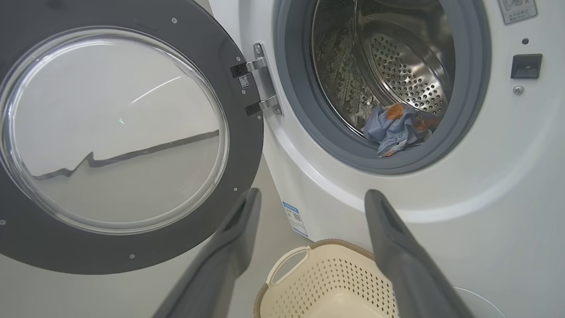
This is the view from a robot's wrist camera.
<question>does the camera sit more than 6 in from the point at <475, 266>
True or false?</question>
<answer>true</answer>
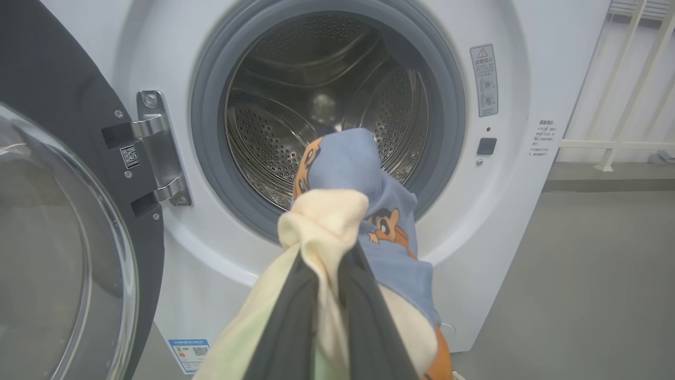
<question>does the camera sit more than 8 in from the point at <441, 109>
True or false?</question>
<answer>true</answer>
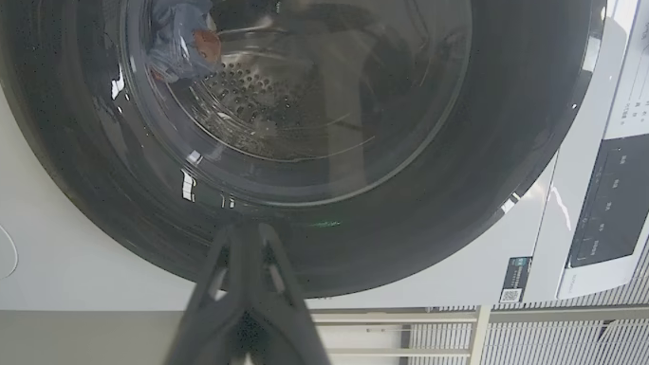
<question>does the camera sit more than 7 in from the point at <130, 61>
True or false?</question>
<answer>true</answer>
